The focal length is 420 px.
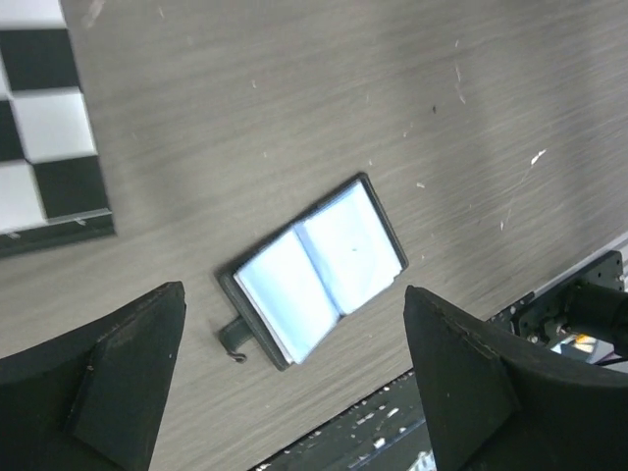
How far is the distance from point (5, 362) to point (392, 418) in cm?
42.2

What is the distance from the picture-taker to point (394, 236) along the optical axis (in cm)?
40.1

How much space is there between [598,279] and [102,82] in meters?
0.59

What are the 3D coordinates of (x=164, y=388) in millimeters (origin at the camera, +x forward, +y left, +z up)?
(126, 45, -46)

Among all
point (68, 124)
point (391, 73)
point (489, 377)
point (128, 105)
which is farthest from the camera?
point (391, 73)

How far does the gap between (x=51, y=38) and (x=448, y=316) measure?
25.2 cm

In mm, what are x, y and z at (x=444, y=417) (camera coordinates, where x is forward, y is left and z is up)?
(110, -34, -47)

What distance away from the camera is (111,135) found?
0.927ft

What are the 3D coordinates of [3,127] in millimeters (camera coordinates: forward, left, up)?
(224, 170, 59)

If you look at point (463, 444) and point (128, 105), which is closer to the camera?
point (463, 444)

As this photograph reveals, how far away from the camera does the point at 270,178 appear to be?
339 millimetres

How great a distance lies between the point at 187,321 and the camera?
325mm

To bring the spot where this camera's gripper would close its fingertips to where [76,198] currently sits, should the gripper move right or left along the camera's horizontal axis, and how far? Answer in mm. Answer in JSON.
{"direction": "left", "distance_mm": 133}

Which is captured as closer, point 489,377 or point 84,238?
point 489,377

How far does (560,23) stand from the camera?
463 millimetres

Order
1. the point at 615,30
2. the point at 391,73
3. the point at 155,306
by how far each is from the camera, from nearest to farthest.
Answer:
the point at 155,306
the point at 391,73
the point at 615,30

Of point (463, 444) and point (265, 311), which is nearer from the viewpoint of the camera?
point (463, 444)

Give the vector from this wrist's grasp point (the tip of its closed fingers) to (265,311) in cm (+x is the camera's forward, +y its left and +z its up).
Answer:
(18.6, 3.1, -4.2)

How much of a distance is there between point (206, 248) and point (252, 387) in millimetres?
128

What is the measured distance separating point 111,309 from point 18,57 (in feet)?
0.55

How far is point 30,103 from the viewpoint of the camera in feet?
0.75

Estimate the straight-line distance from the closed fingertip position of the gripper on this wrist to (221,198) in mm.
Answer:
191

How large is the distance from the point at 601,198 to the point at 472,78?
26.9cm

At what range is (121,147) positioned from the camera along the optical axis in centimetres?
28.7

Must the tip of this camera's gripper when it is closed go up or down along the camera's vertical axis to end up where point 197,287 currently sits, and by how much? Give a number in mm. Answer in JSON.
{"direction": "down", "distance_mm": 22}

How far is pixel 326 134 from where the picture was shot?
356 millimetres

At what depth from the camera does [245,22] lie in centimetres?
31.3
